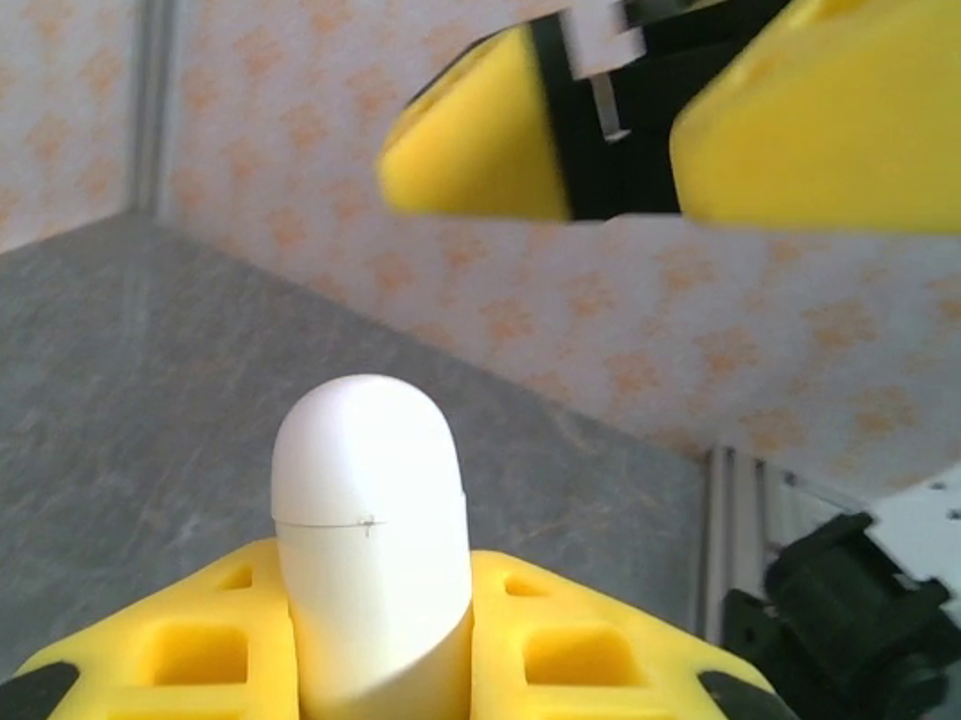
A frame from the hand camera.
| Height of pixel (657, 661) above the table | 32.4 cm. |
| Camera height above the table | 37.5 cm. |
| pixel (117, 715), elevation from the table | 31.6 cm. |
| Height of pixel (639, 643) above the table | 32.3 cm. |
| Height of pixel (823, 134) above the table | 36.5 cm. |
